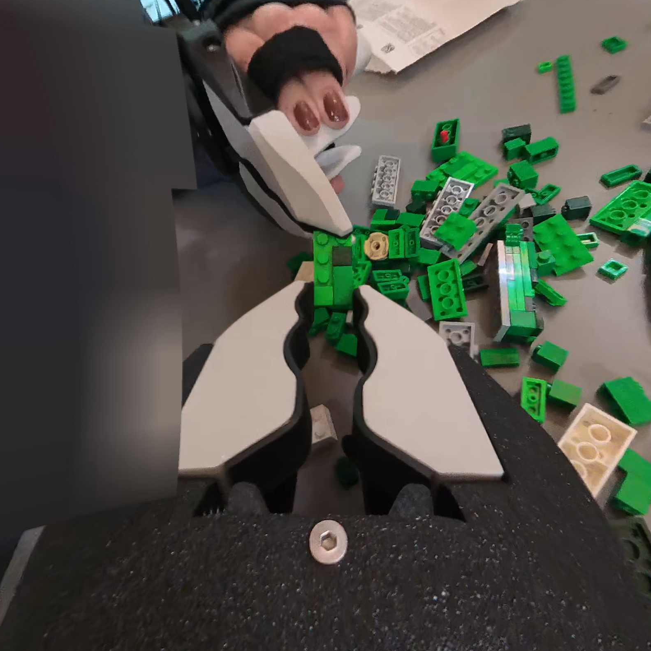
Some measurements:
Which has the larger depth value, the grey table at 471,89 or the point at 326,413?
The grey table at 471,89.
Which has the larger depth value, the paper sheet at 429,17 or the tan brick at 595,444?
The paper sheet.
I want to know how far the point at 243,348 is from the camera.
Approximately 9.3 cm.
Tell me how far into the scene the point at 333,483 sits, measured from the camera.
Approximately 15.2 cm.
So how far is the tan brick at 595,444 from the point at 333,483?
Approximately 10.3 cm.
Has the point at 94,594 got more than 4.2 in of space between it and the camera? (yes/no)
No.
